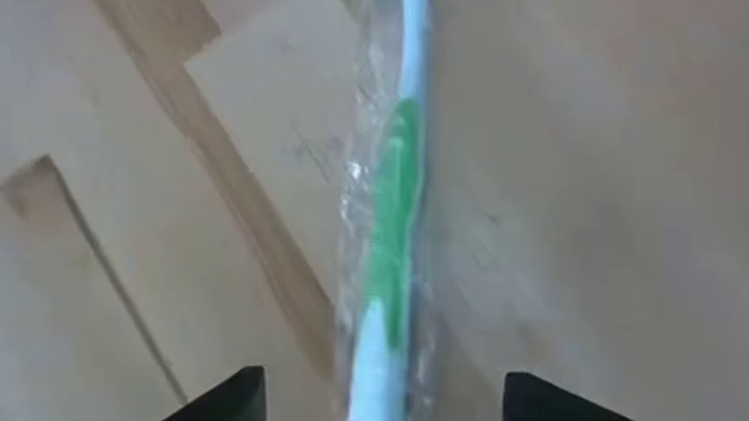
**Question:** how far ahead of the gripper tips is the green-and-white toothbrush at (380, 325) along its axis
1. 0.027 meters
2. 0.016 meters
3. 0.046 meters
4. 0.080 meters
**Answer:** 1. 0.027 meters

